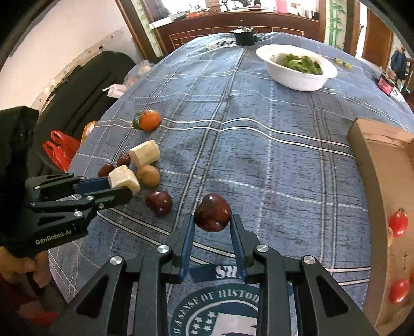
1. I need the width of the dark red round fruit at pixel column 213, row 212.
roughly 1.0 inches
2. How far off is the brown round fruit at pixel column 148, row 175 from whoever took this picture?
roughly 6.9 inches
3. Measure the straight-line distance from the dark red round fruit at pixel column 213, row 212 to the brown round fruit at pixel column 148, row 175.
roughly 4.0 inches
